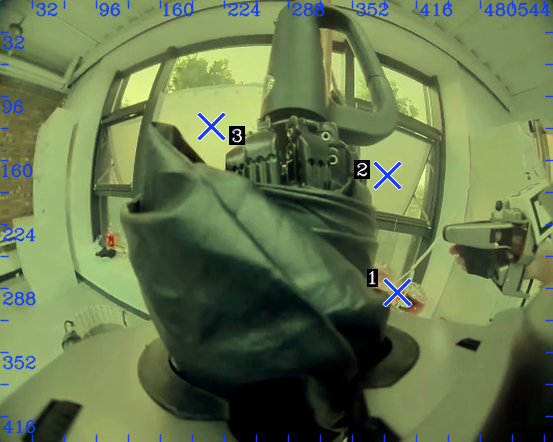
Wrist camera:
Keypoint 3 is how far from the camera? Close to 111.5 centimeters.
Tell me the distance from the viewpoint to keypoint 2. About 112.3 centimeters from the camera.
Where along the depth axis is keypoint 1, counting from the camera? Roughly 98.1 centimeters from the viewpoint.
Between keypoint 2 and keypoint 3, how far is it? Approximately 149.4 centimeters.
